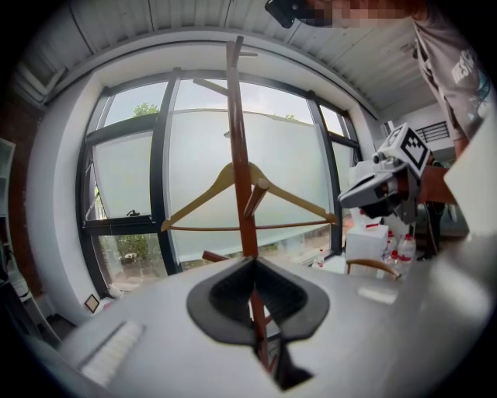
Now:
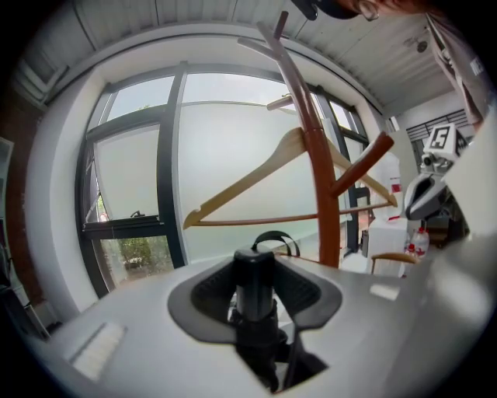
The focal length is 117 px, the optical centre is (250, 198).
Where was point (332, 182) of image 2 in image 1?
[245, 209]
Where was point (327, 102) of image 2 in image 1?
[317, 108]
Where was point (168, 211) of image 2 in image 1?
[159, 212]
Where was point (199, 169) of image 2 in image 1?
[187, 174]
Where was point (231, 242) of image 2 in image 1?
[213, 241]
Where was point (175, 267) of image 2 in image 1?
[164, 260]
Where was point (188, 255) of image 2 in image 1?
[176, 251]
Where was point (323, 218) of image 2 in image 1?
[242, 231]
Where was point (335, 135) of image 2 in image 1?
[323, 141]
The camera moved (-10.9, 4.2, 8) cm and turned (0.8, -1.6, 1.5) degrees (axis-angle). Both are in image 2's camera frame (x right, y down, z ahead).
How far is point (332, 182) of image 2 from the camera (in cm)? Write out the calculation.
Match in image 1: (245, 209)
Lens distortion: too large to triangulate
Depth by eye ~ 13.8 cm
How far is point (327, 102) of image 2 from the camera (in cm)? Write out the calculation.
Match in image 1: (317, 108)
Lens distortion: too large to triangulate
Depth by eye ~ 108.2 cm
